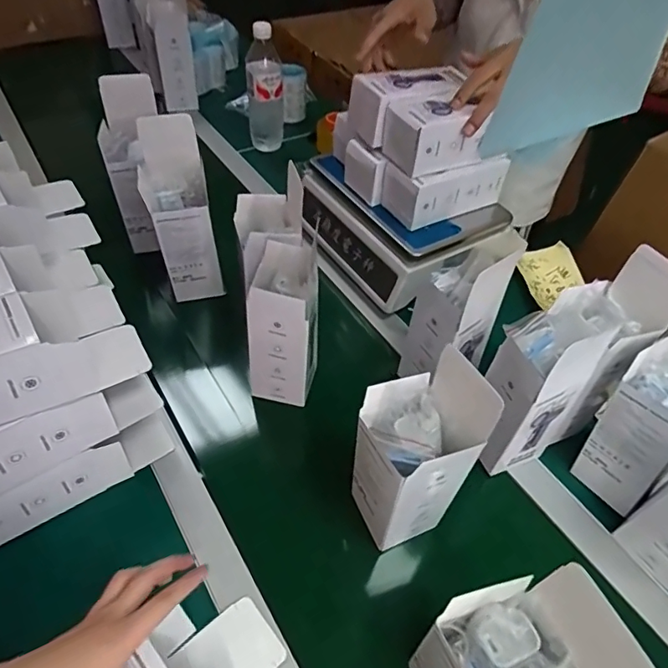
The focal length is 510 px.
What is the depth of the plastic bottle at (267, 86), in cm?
96.9
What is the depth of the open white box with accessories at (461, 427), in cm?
47.6
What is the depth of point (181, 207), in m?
0.66
